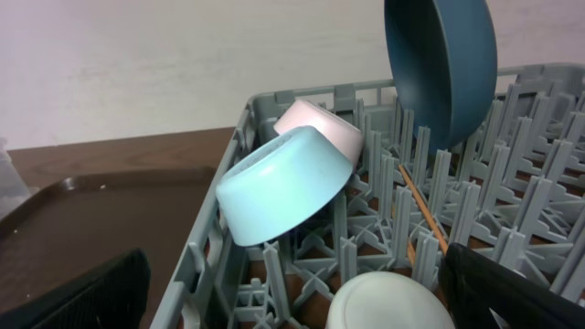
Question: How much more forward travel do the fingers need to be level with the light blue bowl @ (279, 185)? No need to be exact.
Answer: roughly 4 in

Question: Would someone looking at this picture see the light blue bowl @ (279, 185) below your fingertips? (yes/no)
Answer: no

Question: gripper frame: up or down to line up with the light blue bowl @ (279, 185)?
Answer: down

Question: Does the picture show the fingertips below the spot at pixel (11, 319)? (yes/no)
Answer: no

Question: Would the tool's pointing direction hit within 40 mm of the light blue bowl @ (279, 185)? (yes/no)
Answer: yes

